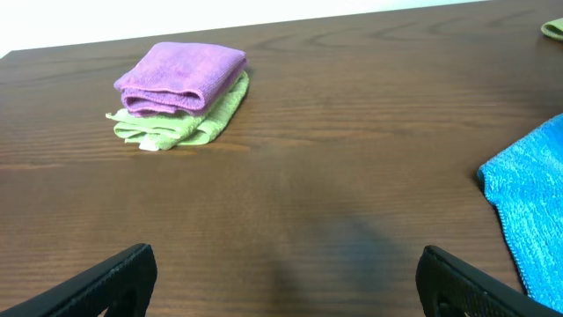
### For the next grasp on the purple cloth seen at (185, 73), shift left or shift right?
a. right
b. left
b

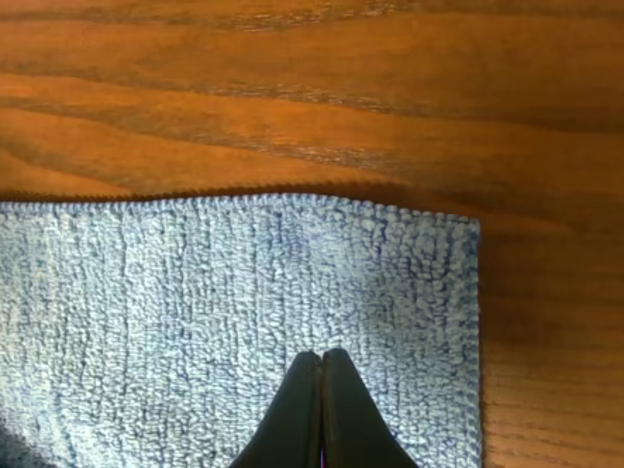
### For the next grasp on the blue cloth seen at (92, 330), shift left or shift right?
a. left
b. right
a

